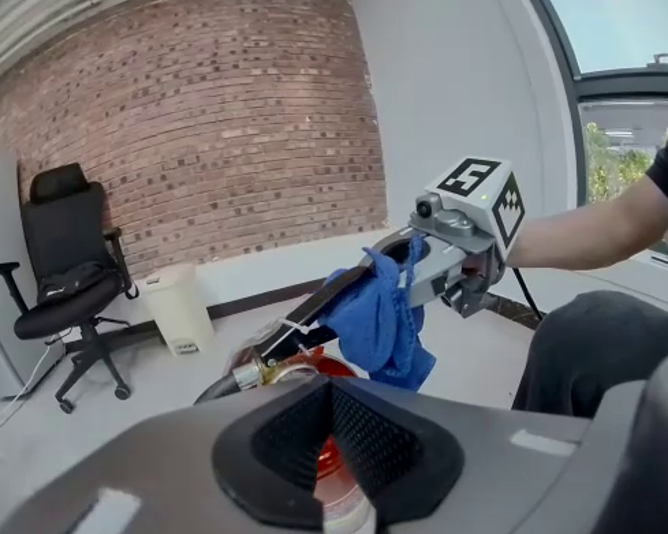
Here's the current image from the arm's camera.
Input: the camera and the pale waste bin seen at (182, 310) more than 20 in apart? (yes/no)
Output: Yes
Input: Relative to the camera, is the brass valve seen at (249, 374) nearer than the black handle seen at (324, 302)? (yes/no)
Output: Yes
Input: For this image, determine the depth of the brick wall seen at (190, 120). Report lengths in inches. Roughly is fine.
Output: It's roughly 36 in from the lens.
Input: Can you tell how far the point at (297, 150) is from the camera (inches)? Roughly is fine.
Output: Close to 47 in.
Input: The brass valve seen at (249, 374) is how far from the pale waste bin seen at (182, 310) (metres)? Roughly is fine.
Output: Estimated: 0.88 m.
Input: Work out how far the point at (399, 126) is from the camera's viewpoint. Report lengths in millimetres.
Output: About 1185 mm.
